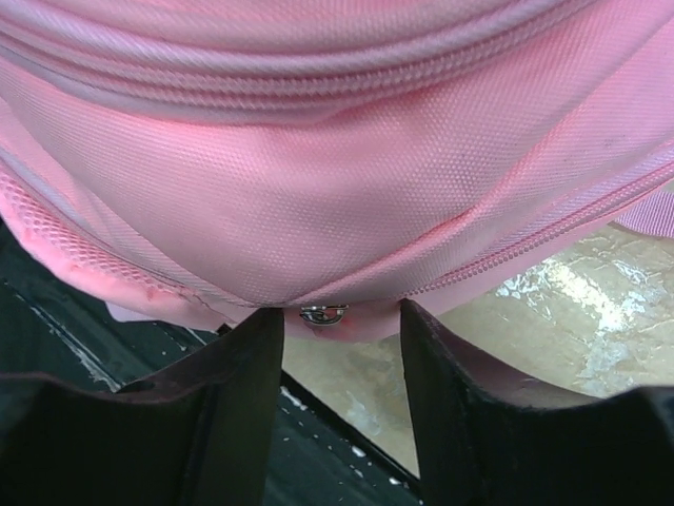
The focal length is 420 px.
Which has the lower depth value, the small metal zip puller at (x=324, y=313) or point (x=105, y=323)?

small metal zip puller at (x=324, y=313)

Would you say point (x=455, y=419) sits under 5.1 centimeters away from the camera?

No

Does the gap between the lens and point (x=645, y=324) exceed 50 centimeters?

No

Compute the depth of point (x=184, y=451) in camera coordinates. [centimetres] A rough figure will do. Number only.

6

